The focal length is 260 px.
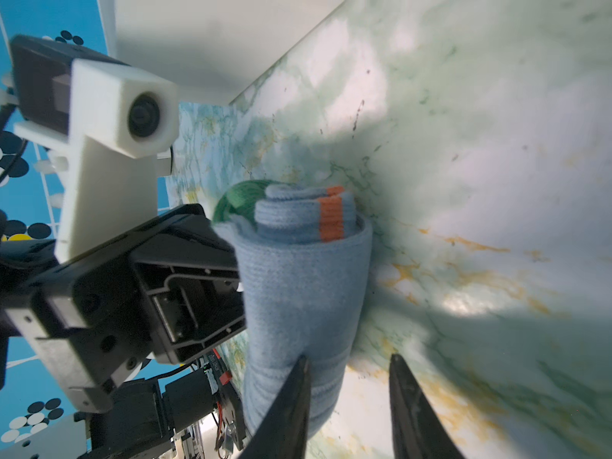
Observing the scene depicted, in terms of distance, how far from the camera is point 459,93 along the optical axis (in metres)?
0.070

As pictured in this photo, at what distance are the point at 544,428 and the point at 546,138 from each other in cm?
7.6

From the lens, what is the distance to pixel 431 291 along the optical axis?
0.088m

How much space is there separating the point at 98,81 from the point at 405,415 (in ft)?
0.492

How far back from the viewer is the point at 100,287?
0.405 ft

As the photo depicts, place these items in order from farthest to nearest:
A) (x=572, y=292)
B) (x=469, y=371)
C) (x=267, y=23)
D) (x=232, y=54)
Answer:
(x=232, y=54) > (x=267, y=23) > (x=469, y=371) > (x=572, y=292)

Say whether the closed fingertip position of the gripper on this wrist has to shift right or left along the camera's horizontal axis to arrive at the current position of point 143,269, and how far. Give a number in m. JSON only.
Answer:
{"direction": "left", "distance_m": 0.089}

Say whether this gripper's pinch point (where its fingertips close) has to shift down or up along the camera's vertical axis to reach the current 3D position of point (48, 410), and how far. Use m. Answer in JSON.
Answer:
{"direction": "down", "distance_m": 0.281}

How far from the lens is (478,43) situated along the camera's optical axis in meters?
0.063

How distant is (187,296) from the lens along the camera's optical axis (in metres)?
0.147

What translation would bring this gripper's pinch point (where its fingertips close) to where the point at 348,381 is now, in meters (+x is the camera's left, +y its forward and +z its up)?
(-0.010, 0.046, -0.030)

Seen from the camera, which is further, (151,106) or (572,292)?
(151,106)

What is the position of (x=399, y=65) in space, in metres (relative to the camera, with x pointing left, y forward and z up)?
(-0.033, 0.085, 0.054)

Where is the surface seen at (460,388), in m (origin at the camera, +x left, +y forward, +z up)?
(-0.055, 0.085, -0.053)

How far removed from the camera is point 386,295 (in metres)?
0.108

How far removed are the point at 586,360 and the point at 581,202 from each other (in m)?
0.038

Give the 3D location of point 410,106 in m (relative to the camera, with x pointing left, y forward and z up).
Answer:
(-0.037, 0.084, 0.040)

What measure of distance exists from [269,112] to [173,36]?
0.192ft

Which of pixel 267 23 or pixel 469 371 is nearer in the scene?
pixel 469 371

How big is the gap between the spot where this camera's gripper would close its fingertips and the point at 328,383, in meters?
0.015

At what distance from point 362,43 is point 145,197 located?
141 millimetres

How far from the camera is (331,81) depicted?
11.5 centimetres

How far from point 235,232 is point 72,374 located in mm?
96

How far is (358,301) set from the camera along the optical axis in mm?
99

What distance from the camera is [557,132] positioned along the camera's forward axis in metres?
0.052

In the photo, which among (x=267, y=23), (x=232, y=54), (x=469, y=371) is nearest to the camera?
(x=469, y=371)

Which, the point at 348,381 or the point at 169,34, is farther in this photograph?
the point at 348,381
